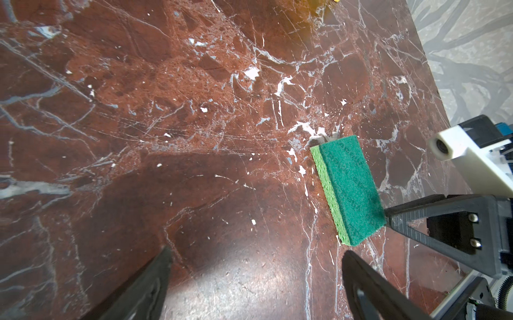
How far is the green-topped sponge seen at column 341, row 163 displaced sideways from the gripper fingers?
right 107 millimeters
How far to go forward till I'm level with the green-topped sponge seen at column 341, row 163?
133 millimeters
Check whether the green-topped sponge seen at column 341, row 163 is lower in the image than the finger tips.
no
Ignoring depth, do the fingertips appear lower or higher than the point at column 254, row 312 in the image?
higher
